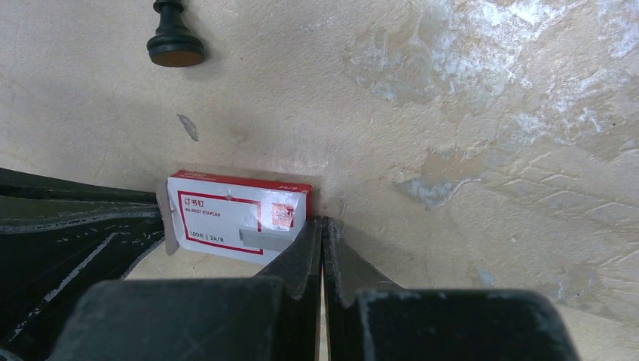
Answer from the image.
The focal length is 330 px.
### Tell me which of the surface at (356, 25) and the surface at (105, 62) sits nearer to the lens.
The surface at (356, 25)

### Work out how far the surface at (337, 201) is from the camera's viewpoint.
15 cm

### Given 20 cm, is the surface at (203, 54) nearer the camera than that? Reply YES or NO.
YES

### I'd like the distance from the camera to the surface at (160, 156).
16 cm

